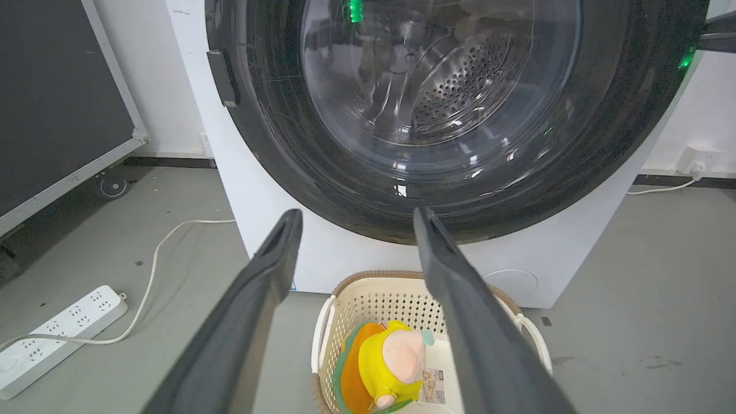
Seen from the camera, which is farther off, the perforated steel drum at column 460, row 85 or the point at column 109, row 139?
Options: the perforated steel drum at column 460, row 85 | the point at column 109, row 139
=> the point at column 109, row 139
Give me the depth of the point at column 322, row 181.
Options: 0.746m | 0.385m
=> 0.385m
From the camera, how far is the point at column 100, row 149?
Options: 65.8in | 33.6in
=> 33.6in
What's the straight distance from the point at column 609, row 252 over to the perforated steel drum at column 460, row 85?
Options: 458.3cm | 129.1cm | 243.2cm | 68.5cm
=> 68.5cm
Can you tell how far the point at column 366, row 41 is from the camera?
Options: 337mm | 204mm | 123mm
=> 337mm
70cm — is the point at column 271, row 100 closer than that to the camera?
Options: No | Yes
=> Yes
